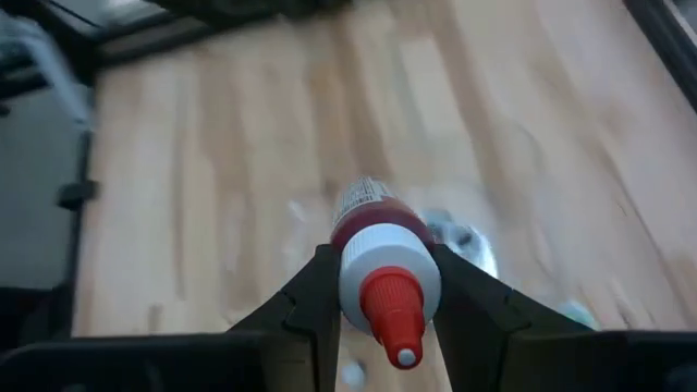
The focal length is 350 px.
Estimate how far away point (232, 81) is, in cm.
49.1
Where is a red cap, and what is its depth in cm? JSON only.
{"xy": [390, 289], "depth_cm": 8.1}
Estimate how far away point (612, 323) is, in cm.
31.6
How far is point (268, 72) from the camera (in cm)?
48.5
